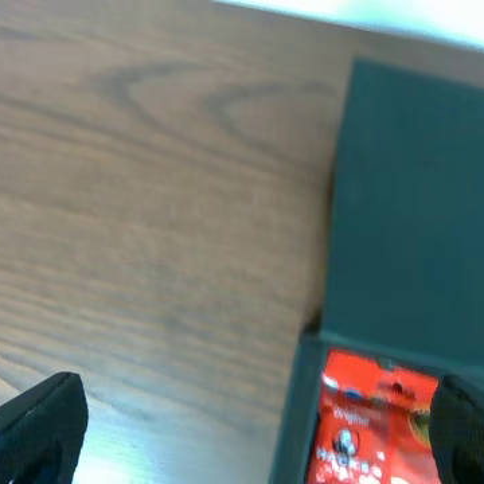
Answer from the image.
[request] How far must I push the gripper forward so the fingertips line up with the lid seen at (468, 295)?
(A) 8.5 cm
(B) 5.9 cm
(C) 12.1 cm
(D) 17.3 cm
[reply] (D)
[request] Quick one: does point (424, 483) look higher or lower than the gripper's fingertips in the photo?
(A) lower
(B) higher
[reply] (A)
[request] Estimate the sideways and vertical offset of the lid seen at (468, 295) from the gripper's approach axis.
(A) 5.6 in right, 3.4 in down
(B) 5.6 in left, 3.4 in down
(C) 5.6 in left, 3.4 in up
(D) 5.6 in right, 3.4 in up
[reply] (A)
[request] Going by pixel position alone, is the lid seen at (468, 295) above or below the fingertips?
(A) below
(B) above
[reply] (B)
